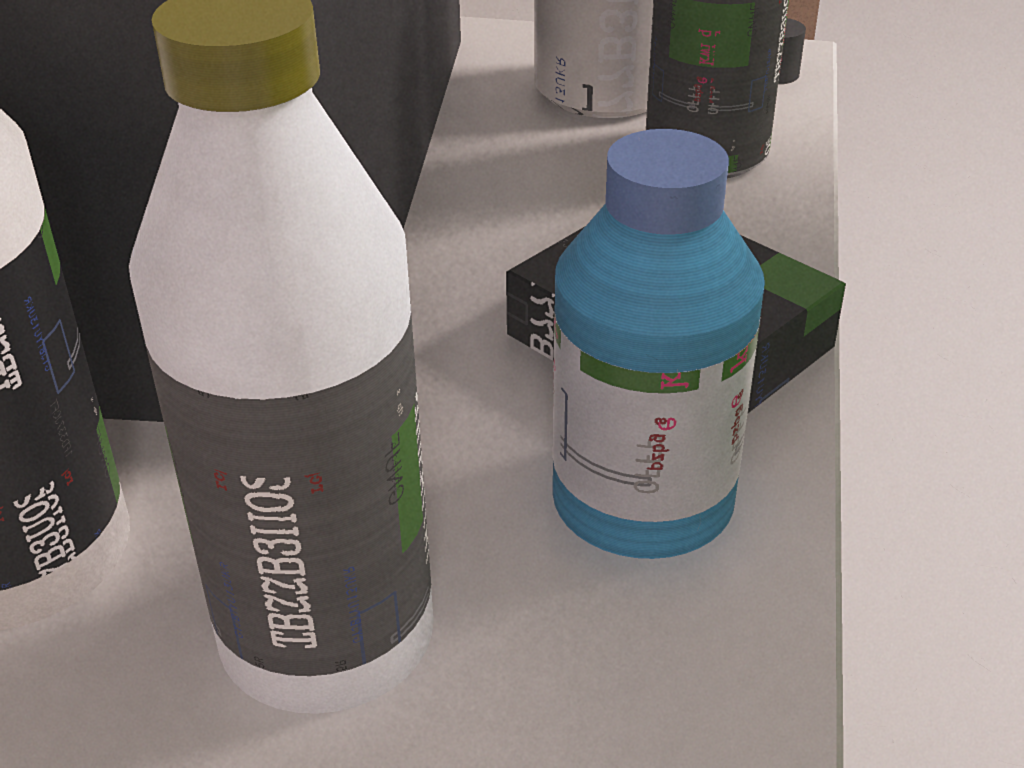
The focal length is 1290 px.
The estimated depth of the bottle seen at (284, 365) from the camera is 260 mm.
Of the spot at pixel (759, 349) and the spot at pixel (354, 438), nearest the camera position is the spot at pixel (354, 438).
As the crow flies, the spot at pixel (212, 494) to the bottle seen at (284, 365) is 44 mm.
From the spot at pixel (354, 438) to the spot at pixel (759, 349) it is 169 mm.
